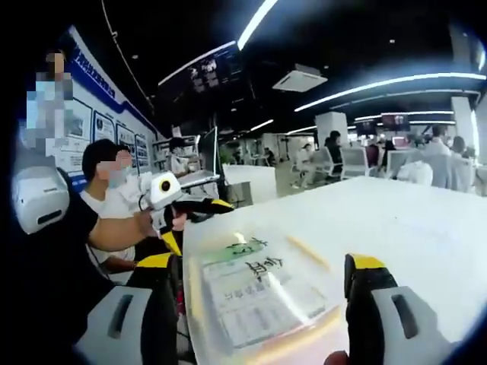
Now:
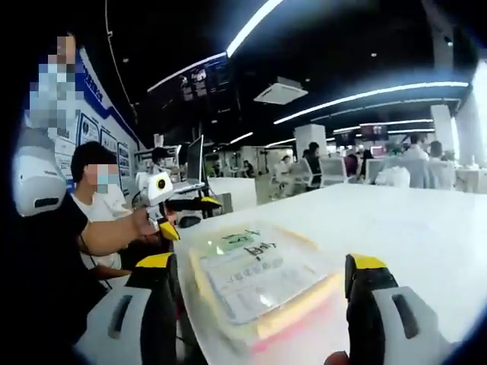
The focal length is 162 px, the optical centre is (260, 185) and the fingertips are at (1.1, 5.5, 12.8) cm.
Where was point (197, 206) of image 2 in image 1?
[207, 207]
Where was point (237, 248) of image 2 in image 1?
[241, 259]
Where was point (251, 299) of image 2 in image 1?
[249, 321]
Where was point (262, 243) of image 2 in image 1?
[268, 259]
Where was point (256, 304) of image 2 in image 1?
[254, 327]
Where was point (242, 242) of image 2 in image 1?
[247, 253]
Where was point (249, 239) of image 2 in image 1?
[254, 251]
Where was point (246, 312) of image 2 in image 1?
[242, 335]
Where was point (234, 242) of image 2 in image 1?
[238, 253]
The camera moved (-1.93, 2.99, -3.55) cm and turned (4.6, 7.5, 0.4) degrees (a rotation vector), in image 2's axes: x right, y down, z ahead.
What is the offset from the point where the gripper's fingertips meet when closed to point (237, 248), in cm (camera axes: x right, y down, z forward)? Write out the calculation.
In image 1: (241, 259)
Lens distortion: too large to triangulate
Estimated depth ≈ 23.2 cm
Right of the camera ≈ -3.6 cm
Down from the camera ≈ 9.7 cm
From the fingertips = (right, down, depth) - fingertips = (-3.6, 9.7, 23.2) - (1.1, 5.5, 12.8) = (-4.7, 4.2, 10.4) cm
Between the fingers? no
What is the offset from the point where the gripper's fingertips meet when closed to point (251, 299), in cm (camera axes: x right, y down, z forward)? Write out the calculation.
In image 1: (249, 321)
Lens distortion: too large to triangulate
Estimated depth ≈ 15.1 cm
Right of the camera ≈ -1.1 cm
Down from the camera ≈ 13.2 cm
From the fingertips = (right, down, depth) - fingertips = (-1.1, 13.2, 15.1) - (1.1, 5.5, 12.8) = (-2.2, 7.7, 2.3) cm
Between the fingers? no
